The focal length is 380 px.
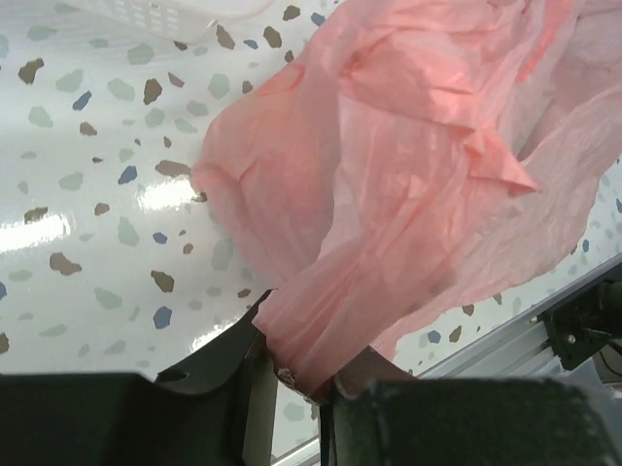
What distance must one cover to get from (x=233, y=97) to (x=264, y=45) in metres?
0.06

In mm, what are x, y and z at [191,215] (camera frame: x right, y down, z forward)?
(-93, -16, 280)

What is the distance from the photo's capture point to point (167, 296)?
0.27 meters

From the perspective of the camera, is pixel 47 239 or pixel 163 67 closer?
pixel 47 239

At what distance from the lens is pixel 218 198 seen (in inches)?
10.90

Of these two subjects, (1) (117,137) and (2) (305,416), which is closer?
(1) (117,137)

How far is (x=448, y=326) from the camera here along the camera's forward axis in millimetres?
362

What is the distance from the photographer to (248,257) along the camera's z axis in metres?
0.28

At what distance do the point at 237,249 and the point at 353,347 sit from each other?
214 millimetres

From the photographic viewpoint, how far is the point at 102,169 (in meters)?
0.26

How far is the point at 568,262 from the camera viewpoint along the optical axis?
0.43 meters

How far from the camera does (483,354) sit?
0.38 m

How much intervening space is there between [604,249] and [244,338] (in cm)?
52.5

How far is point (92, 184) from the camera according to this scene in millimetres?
256

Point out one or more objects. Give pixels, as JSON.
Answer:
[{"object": "plastic bag", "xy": [408, 165]}]

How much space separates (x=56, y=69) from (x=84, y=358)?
0.20 metres

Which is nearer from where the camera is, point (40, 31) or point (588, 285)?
point (40, 31)

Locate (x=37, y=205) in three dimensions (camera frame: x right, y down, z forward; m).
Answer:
(-0.182, -0.020, 0.243)
